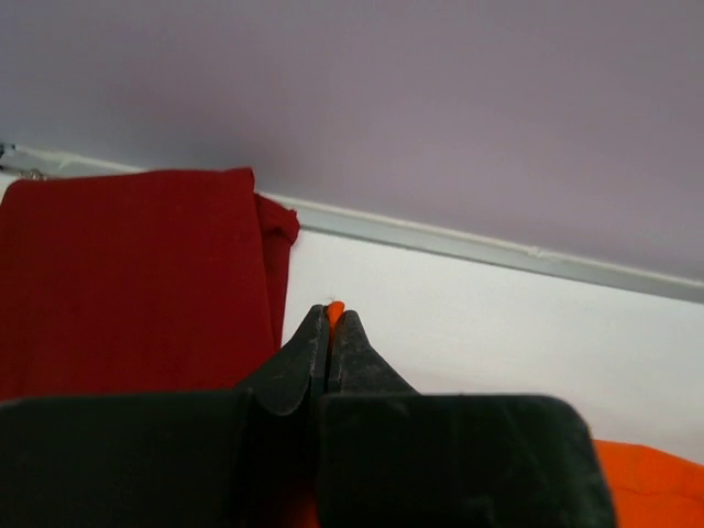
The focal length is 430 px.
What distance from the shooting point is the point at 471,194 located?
0.441 m

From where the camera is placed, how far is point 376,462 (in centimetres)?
3.1

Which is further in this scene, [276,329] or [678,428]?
[678,428]

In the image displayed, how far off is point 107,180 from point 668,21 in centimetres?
44.3

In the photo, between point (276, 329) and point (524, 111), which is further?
point (276, 329)

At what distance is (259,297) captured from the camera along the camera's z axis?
378 millimetres

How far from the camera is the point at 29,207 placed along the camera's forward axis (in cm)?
36.6

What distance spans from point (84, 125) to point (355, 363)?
1.417ft

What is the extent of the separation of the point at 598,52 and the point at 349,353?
0.307 meters

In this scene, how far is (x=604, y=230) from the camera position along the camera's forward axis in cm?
47.3

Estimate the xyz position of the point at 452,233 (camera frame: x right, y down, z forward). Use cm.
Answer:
(11.3, -4.3, 50.0)

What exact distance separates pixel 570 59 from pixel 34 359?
0.452 metres

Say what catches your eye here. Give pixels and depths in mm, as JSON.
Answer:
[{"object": "dark red t-shirt", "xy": [132, 275], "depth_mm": 360}]

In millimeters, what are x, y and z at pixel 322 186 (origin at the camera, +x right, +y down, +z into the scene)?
(-34, -88, 452)

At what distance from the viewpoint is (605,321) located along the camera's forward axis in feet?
1.599

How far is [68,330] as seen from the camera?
336 millimetres

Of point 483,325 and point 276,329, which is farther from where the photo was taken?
point 483,325

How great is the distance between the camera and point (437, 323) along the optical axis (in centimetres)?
44.1
